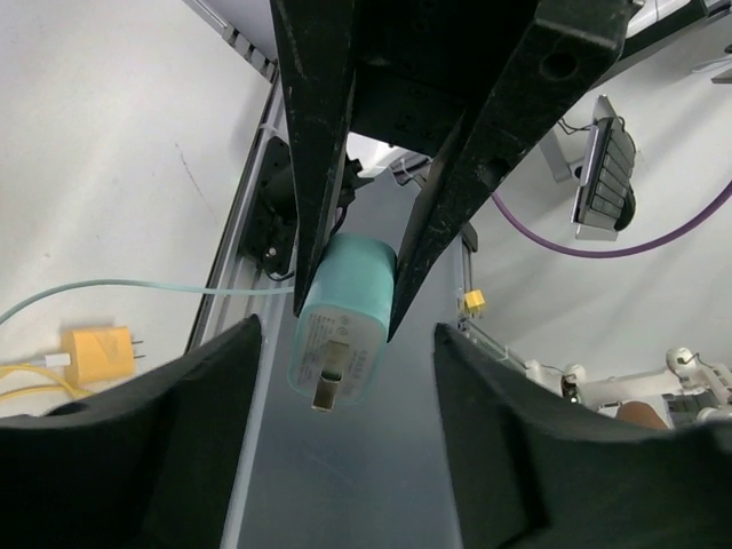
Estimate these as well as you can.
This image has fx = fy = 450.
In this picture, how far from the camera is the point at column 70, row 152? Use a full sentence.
The range from the camera to the point at column 70, row 152 is 15.8 inches.

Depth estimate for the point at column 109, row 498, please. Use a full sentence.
The camera sees the point at column 109, row 498 at a depth of 2.5 inches.

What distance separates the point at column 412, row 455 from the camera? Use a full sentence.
The point at column 412, row 455 has a depth from the camera of 25.4 inches.

